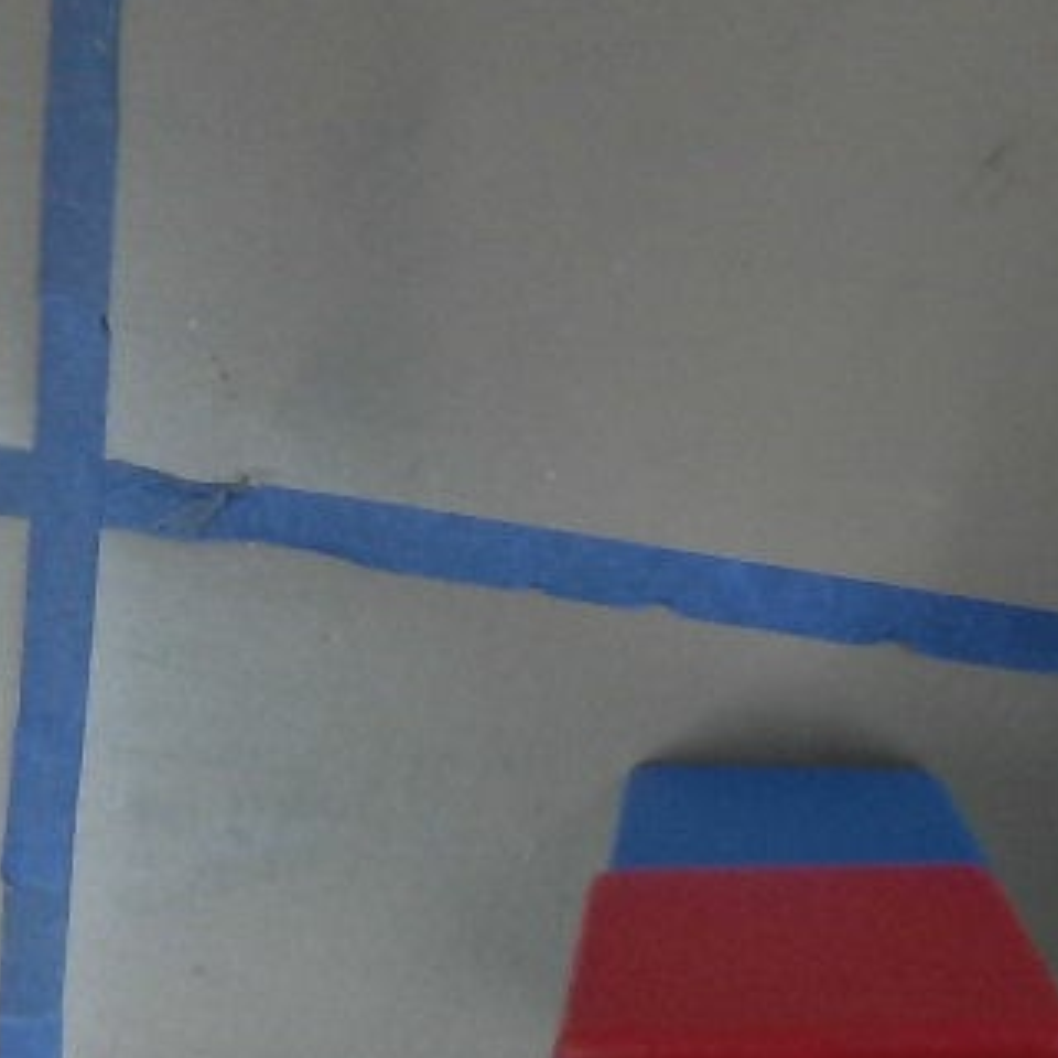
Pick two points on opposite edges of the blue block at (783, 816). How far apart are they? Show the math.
Actual size ≈ 4.8 cm
Opposite edges: (619, 816), (960, 816)
Apparent size = 960 - 619 = 341 px
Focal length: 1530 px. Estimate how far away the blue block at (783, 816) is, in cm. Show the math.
Depth = focal length · actual size / apparent size = 1530 · 4.8 / 341 = 21.5 cm
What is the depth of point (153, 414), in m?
0.219
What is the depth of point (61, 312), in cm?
21.6
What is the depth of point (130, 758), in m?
0.232
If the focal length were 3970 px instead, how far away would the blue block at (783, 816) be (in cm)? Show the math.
Depth = focal length · actual size / apparent size = 3970 · 4.8 / 341 = 55.9 cm
